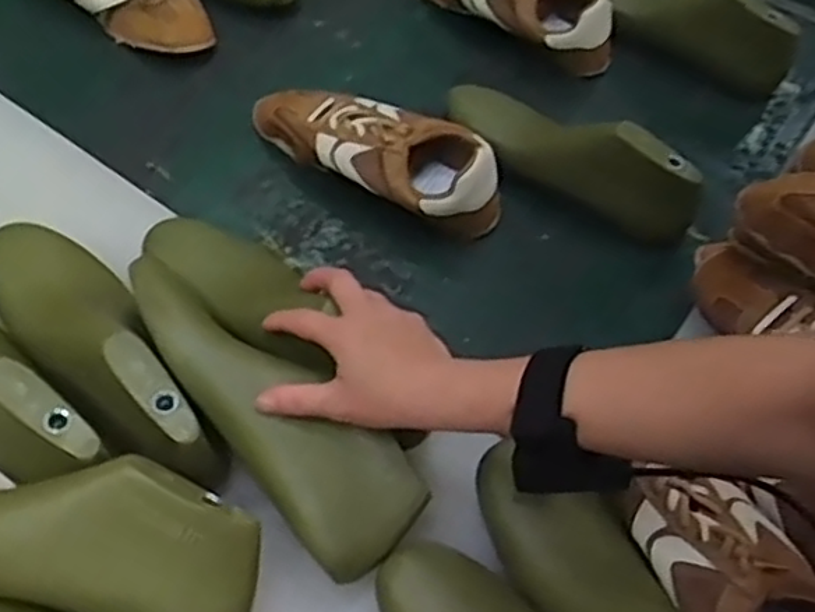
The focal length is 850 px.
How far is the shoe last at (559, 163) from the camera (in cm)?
81.3
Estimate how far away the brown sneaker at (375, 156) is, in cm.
80.1
